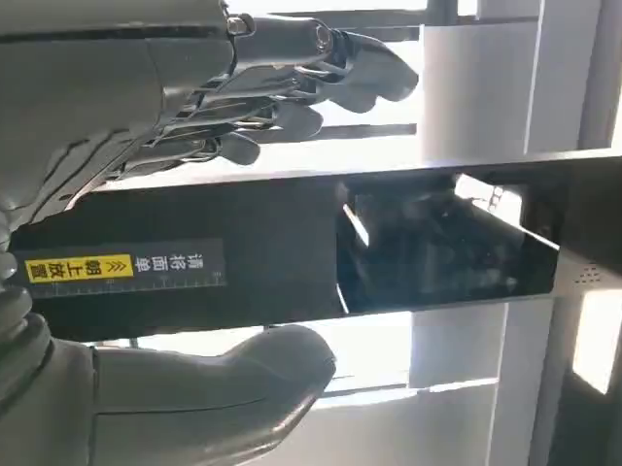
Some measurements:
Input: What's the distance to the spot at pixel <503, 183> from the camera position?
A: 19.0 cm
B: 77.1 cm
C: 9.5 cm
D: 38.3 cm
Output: D
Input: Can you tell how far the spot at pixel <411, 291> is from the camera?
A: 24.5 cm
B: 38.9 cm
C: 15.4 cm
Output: B
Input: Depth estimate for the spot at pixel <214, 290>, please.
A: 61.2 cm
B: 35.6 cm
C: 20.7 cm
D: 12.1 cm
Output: B
